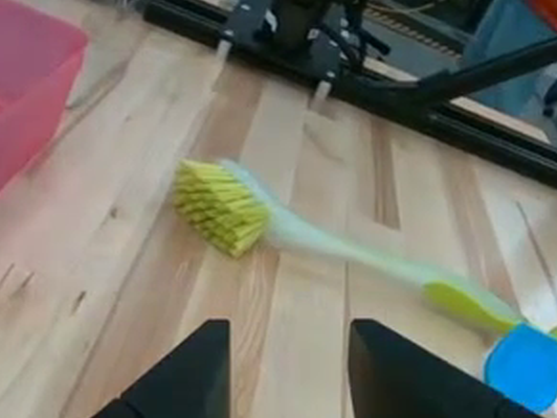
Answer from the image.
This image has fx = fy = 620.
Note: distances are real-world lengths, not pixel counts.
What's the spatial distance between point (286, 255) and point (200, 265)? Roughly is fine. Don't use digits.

sixty-two millimetres

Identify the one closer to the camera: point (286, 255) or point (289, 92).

point (286, 255)

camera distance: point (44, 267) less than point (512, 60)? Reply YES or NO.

YES

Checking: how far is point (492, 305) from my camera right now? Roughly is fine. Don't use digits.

three hundred eighty-four millimetres

